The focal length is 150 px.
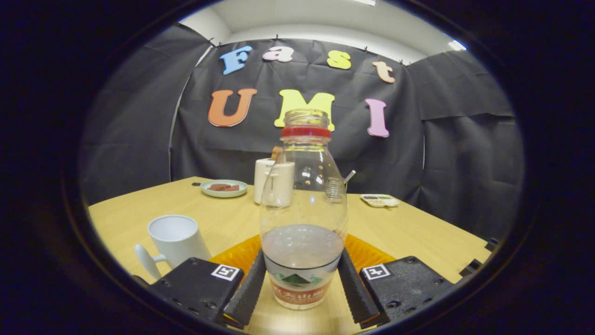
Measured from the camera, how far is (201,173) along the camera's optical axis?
796 mm

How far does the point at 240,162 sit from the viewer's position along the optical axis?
79.0 cm

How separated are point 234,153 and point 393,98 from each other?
45.15 inches

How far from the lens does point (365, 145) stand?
835 mm

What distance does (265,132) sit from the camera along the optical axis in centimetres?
79.3

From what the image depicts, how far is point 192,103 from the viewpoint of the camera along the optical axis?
0.72m

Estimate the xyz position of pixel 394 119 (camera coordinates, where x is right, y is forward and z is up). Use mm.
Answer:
(636, 848, 426)

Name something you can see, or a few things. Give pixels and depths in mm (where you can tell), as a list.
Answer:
- white cup (175, 240)
- clear plastic bottle (303, 210)
- orange coaster (237, 256): 90 mm

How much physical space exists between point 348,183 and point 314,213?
31.79 inches

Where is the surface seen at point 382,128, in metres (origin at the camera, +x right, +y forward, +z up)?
(0.516, 0.839, 0.327)

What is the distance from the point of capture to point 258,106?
78.6 centimetres

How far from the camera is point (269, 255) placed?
89 millimetres

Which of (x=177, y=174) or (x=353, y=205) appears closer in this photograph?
(x=353, y=205)

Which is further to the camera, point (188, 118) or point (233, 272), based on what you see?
point (188, 118)

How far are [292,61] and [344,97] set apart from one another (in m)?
0.49

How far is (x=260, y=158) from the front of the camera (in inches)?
31.25

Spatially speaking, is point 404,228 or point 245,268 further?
point 404,228

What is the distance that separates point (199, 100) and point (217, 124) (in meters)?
0.29
